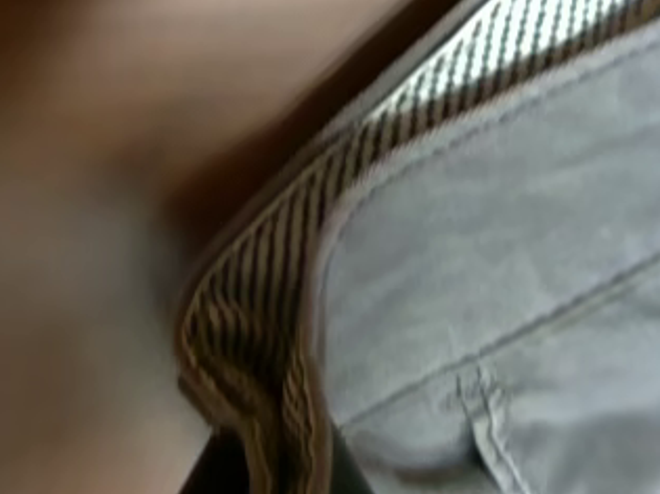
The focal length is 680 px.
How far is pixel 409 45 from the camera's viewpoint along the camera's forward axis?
0.097m

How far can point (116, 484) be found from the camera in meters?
0.128

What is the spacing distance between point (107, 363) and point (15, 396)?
16 mm

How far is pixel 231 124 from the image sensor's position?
9.5 centimetres

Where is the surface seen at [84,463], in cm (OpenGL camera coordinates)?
(-4.4, -3.9, -12.2)

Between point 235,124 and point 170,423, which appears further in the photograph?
point 170,423

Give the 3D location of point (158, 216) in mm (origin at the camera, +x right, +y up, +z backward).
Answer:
(-26, 5, -100)

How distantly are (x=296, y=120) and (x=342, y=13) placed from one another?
1.7 centimetres

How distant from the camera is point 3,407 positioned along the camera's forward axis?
0.111m

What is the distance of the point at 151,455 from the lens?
12.6cm

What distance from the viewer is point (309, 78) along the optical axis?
9.4 cm

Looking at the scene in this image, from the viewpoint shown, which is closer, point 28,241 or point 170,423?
point 28,241

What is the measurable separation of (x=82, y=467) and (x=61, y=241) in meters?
0.049

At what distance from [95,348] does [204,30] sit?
0.055 meters

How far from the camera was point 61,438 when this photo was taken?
11.8 cm

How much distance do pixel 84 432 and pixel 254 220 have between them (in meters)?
0.050

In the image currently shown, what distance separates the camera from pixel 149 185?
0.318ft

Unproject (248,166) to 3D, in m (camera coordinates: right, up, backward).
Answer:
(-0.012, 0.012, -0.100)

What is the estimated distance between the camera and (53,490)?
0.407 ft

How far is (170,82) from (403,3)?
0.034 metres
